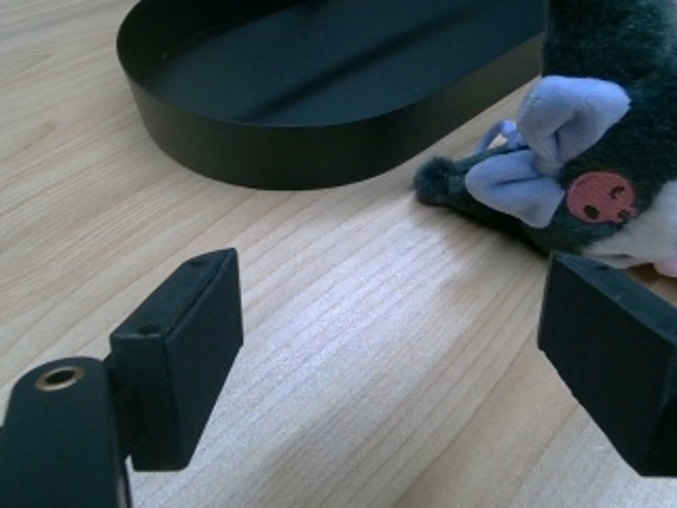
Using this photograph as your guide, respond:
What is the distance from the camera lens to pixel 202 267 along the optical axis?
3.56 inches

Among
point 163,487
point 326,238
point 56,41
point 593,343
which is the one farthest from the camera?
point 56,41

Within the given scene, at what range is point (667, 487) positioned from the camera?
116 millimetres

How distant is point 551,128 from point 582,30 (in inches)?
0.98

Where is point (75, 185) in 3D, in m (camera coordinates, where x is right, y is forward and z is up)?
(-0.106, 0.186, 0.028)

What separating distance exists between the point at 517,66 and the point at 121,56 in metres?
0.177

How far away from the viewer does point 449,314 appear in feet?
0.496

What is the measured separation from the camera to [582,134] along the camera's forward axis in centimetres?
12.1

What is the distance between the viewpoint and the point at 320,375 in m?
0.137

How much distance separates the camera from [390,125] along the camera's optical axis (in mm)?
176

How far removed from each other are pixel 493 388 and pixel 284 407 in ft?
0.203

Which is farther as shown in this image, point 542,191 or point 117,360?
point 542,191

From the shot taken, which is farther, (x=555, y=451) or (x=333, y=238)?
(x=333, y=238)

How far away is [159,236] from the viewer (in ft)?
0.559

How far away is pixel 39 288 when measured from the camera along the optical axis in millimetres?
155

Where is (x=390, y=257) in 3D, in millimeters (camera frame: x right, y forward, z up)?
(19, 166, -1)

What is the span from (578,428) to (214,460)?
0.102 metres
